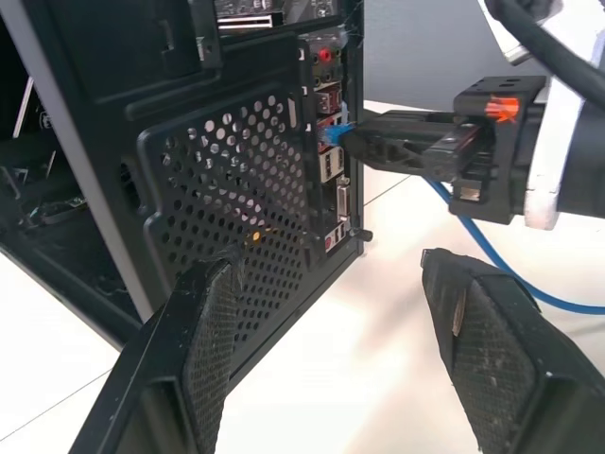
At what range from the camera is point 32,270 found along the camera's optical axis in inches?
12.58

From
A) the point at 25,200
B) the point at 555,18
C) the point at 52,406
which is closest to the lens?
the point at 555,18

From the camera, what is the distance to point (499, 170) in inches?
5.95

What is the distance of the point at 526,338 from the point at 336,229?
218 mm

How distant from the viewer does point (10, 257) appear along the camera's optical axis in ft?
1.13

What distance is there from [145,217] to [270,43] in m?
0.10

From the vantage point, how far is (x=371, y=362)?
0.760 feet

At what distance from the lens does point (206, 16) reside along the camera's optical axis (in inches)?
5.63

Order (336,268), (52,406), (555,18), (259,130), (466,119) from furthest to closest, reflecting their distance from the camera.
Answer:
(336,268) > (52,406) > (259,130) > (466,119) > (555,18)

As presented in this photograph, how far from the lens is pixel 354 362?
0.23m

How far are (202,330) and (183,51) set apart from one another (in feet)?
0.39

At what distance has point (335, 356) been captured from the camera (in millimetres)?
239

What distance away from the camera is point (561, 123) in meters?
0.13

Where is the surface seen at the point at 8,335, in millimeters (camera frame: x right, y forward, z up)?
(-218, 272, -79)

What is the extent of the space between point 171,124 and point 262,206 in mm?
71

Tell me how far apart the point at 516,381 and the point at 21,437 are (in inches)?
10.31

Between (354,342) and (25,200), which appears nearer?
(354,342)

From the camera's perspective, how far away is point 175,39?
13.8cm

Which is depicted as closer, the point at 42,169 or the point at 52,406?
the point at 52,406

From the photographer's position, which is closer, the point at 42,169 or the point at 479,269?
the point at 479,269

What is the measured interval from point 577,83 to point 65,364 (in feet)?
1.00

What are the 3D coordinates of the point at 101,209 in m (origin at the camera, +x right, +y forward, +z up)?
(-0.075, 0.138, 0.007)

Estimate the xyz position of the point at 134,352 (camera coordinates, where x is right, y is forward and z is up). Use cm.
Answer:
(-2.9, 6.4, -2.1)
